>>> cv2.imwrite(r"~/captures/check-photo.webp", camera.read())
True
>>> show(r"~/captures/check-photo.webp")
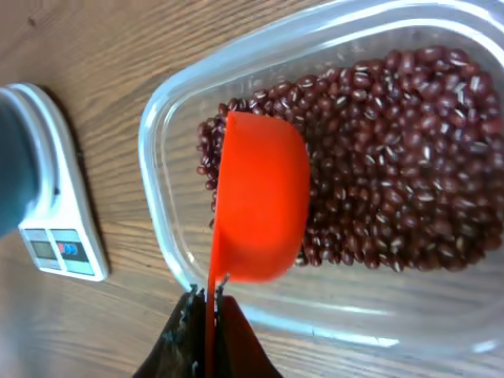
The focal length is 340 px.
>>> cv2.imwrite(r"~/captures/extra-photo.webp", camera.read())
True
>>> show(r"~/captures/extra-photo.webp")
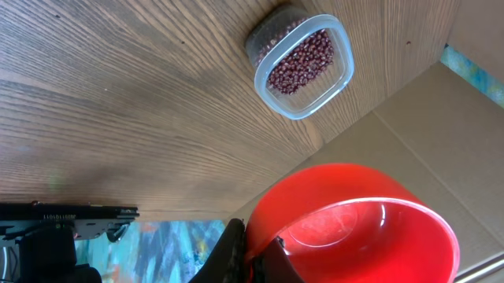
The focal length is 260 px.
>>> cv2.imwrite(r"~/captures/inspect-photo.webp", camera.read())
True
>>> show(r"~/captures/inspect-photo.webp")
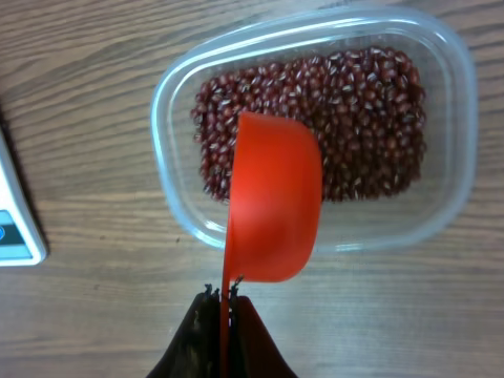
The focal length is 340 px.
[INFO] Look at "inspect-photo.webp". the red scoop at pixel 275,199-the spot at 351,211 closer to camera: The red scoop at pixel 275,199
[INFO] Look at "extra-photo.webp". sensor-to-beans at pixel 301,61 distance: 12.9 inches
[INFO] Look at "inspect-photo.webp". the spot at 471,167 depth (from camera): 6.4 inches
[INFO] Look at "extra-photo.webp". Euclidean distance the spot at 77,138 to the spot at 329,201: 13.4 inches
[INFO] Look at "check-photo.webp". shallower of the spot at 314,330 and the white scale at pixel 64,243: The spot at 314,330
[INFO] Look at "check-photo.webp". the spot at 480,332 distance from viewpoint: 7.0 inches
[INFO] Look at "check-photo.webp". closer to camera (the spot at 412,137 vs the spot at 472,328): The spot at 412,137
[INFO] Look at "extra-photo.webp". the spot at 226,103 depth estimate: 15.7 inches
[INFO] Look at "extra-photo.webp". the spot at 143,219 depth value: 22.9 inches
